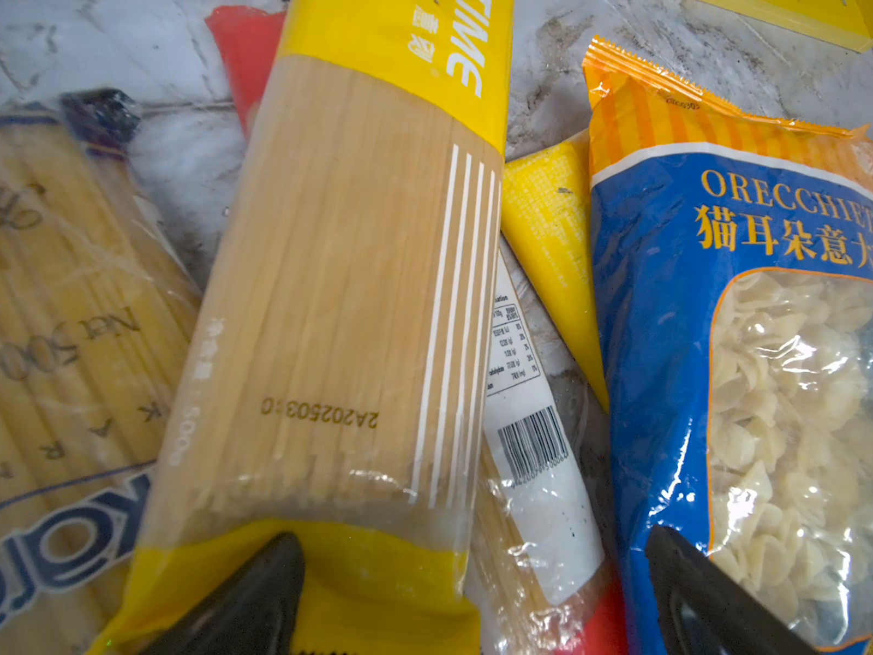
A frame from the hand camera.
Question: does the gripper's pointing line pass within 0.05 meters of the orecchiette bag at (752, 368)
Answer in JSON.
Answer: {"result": false}

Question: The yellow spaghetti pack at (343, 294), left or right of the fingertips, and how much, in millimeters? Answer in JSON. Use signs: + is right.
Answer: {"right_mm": -34}

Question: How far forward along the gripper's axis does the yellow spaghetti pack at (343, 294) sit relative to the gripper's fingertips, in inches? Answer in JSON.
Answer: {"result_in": 1.3}

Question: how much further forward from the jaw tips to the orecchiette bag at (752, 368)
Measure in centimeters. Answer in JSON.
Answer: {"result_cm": 5.6}

